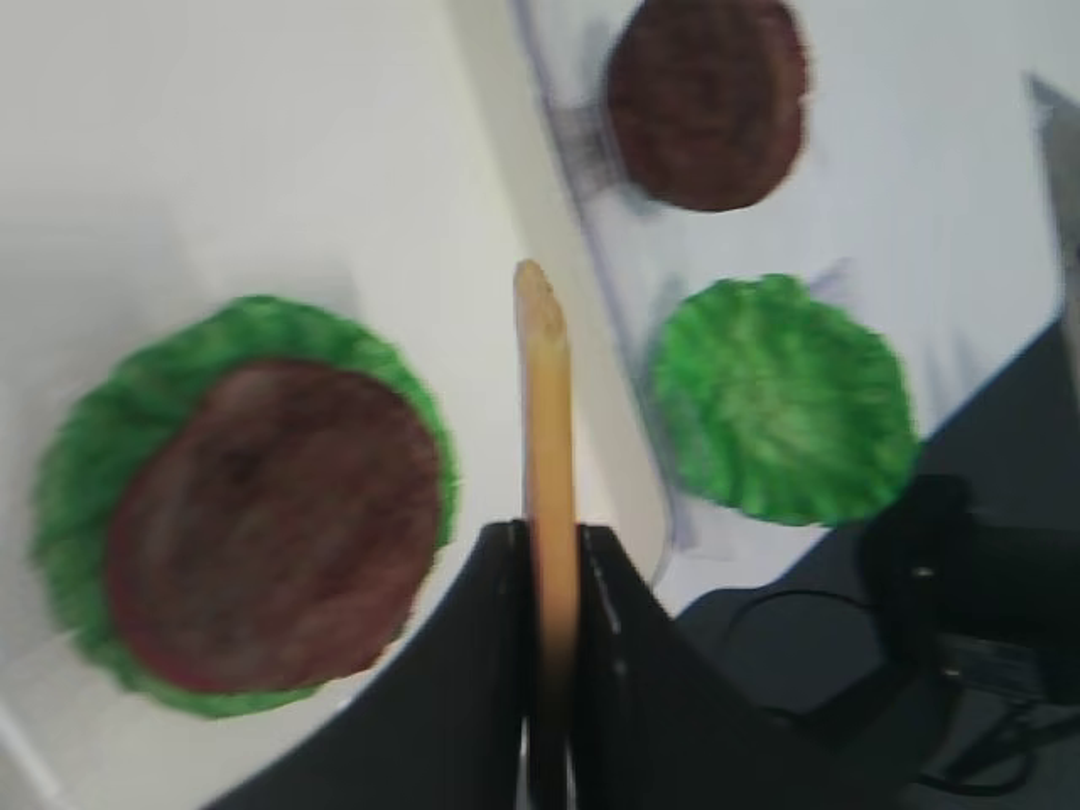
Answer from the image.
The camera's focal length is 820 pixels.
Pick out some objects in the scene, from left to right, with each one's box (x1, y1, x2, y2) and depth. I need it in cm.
1. white cutting board: [0, 0, 525, 810]; 25.4 cm
2. green lettuce leaf: [32, 295, 459, 717]; 22.0 cm
3. brown burger patty: [106, 359, 442, 694]; 22.6 cm
4. white cutting board: [516, 0, 1060, 597]; 50.8 cm
5. brown burger patty: [606, 0, 808, 211]; 31.0 cm
6. green lettuce leaf: [650, 275, 920, 525]; 34.9 cm

